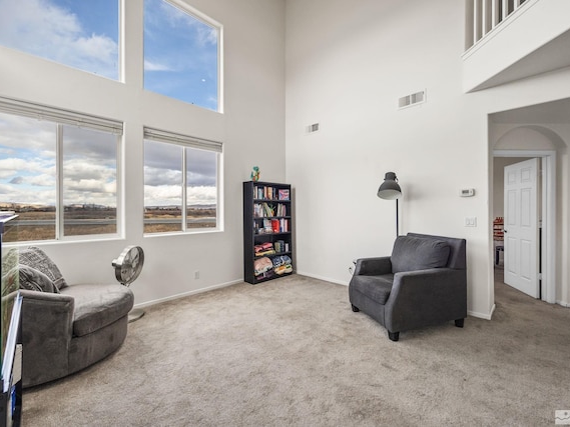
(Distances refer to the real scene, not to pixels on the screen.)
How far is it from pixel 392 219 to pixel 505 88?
1865mm

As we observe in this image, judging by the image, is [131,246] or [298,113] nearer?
[131,246]

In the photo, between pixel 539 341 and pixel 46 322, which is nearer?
pixel 46 322

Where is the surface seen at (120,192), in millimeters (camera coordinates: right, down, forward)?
(-1969, -253, 3210)

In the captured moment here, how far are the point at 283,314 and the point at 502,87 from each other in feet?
11.1

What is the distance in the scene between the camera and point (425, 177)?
3.26 metres

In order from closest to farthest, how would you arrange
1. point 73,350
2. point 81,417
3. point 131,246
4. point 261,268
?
1. point 81,417
2. point 73,350
3. point 131,246
4. point 261,268

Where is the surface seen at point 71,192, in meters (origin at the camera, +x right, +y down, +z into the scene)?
(-2.35, -0.23, 2.98)

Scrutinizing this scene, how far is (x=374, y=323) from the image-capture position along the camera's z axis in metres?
2.72

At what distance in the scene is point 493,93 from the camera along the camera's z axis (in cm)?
267

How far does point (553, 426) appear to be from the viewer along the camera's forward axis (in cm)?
138

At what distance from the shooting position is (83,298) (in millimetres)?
2266

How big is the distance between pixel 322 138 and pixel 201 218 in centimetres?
240

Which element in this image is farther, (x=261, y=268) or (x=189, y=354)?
(x=261, y=268)

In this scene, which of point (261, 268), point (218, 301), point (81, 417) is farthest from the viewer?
point (261, 268)

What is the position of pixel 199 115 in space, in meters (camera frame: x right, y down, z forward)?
(-1.24, -1.44, 3.86)

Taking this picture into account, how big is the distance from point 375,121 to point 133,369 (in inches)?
156

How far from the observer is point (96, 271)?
116 inches

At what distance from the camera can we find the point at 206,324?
2.80 m

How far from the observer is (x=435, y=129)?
315 centimetres

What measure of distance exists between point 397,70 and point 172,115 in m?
3.14

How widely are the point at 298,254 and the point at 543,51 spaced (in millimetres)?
4008

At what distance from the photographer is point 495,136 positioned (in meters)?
3.15
